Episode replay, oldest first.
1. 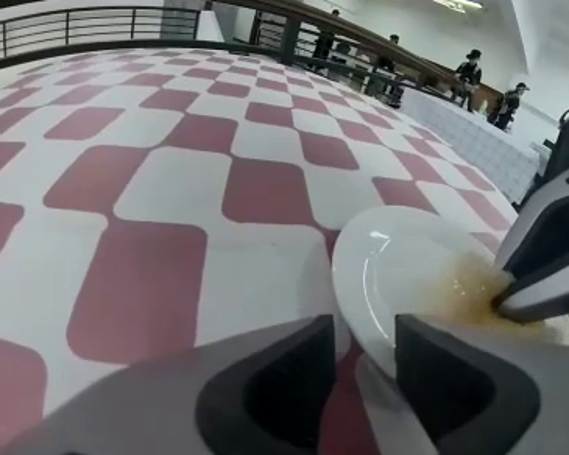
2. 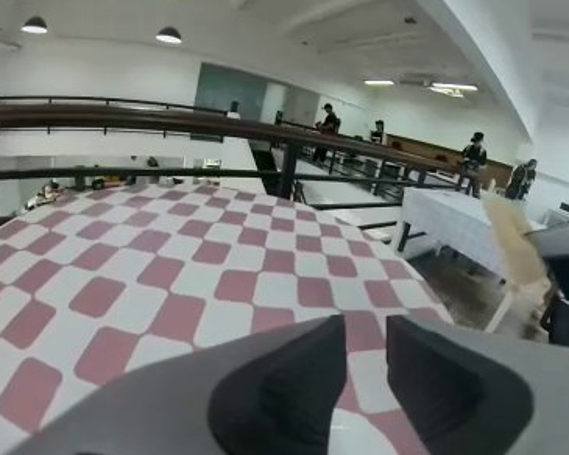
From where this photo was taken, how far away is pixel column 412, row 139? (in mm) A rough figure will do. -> 5152 mm
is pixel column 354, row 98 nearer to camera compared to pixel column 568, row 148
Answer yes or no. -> no
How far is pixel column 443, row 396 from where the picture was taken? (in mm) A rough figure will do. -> 55 mm
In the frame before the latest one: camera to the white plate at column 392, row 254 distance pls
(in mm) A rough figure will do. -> 147 mm
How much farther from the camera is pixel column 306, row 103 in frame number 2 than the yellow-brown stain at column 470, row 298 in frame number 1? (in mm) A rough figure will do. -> 5815 mm
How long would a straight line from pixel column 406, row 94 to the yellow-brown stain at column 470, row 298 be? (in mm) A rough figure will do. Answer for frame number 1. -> 1602 mm
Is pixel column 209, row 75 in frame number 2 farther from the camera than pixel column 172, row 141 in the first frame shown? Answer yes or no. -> yes
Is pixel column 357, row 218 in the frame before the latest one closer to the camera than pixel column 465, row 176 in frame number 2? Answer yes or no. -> yes
